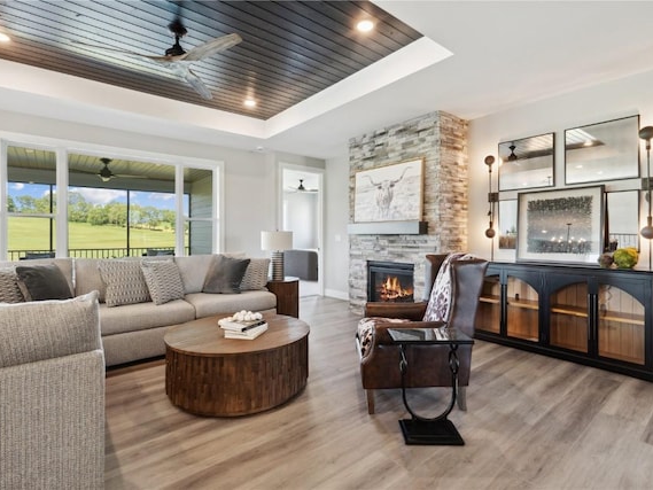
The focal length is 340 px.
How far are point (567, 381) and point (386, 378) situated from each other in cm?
173

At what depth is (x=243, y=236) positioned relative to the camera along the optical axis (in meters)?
5.86

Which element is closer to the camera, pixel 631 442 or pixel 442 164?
pixel 631 442

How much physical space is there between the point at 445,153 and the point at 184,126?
342cm

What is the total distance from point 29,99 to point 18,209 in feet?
4.39

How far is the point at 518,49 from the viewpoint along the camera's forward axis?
2778mm

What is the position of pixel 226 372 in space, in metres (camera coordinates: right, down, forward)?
(-0.66, 0.83, 2.23)

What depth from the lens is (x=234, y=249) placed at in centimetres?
576

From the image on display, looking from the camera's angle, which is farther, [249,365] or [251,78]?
[251,78]

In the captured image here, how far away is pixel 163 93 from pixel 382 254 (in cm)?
349

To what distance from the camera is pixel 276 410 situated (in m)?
2.34

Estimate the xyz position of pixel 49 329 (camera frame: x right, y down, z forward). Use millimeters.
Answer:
(-974, 299, 1196)

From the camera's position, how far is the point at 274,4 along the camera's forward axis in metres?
2.56

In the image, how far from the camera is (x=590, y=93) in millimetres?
3492

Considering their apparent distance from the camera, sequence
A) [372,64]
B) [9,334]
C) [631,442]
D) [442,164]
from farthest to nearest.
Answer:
[442,164] > [372,64] > [631,442] > [9,334]

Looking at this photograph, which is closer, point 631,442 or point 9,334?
point 9,334

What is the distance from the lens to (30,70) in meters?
3.49

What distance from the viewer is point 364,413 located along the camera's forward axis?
2.30m

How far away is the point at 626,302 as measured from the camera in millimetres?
3195

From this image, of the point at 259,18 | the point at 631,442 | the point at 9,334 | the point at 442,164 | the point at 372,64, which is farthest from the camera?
the point at 442,164

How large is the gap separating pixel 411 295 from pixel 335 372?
1.93m

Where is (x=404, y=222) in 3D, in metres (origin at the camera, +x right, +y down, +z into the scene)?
(1.00, -0.29, 4.38)

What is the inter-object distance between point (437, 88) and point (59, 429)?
3.78 m
